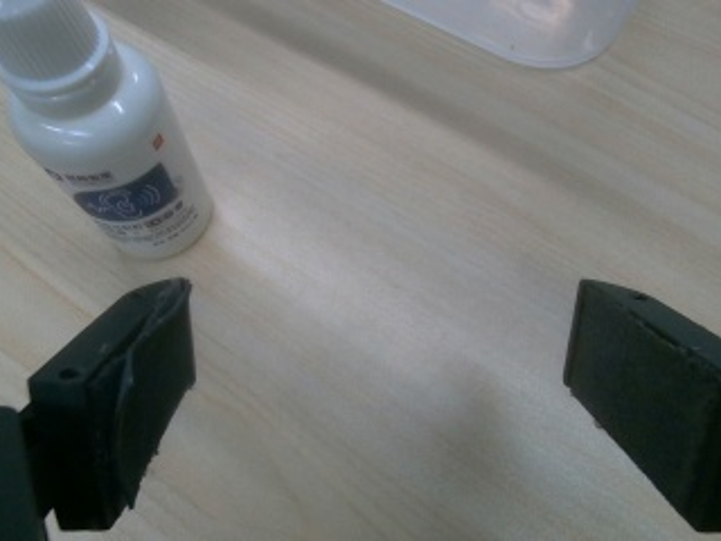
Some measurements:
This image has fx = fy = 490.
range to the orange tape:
Not in the image
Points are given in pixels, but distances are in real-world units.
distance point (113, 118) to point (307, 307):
66 millimetres
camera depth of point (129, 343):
70 millimetres
